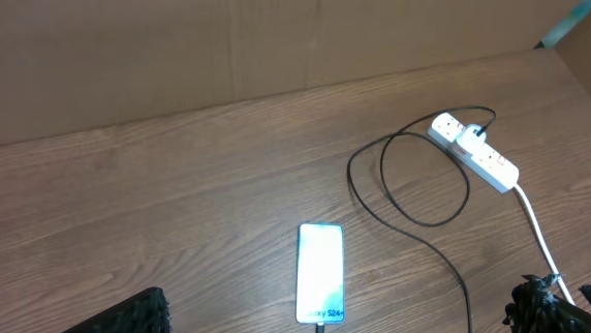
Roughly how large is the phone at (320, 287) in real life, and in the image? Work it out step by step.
True size ≈ 15.8 cm
Edge pixels: (320, 223), (320, 323)
Size in the image = 323 − 223 = 100 px
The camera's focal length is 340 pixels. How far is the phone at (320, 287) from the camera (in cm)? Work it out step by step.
Depth = focal length × true size / size in the image = 340 × 15.8 / 100 = 53.7 cm
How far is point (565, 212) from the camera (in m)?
0.70
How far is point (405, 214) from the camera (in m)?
0.63
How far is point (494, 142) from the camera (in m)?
0.75
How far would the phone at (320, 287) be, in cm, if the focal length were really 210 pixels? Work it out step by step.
Depth = focal length × true size / size in the image = 210 × 15.8 / 100 = 33.2 cm
